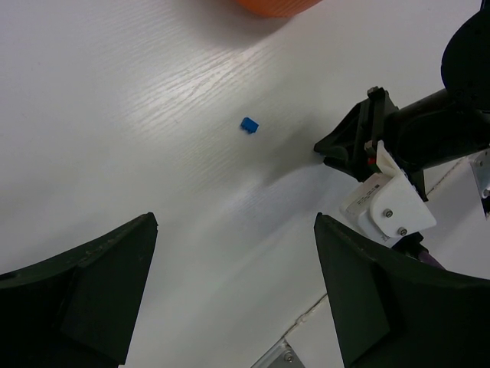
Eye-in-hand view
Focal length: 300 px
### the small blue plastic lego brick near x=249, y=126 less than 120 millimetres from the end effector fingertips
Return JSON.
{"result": false}

